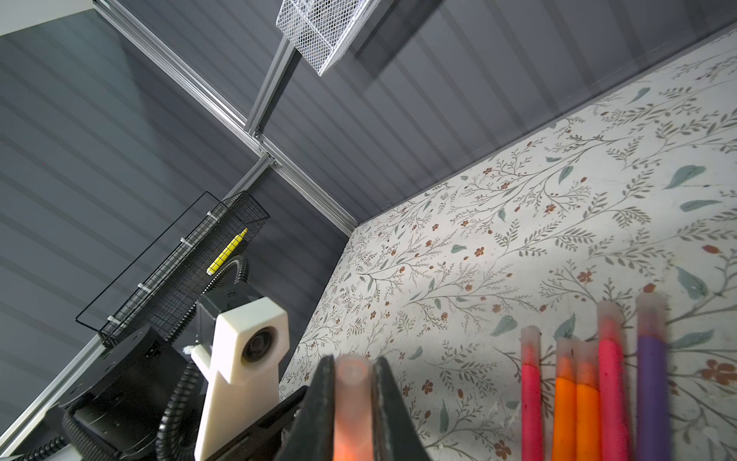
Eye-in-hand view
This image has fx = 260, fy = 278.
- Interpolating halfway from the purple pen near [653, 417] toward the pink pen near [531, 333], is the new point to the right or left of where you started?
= left
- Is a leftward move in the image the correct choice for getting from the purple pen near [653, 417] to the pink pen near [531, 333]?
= yes
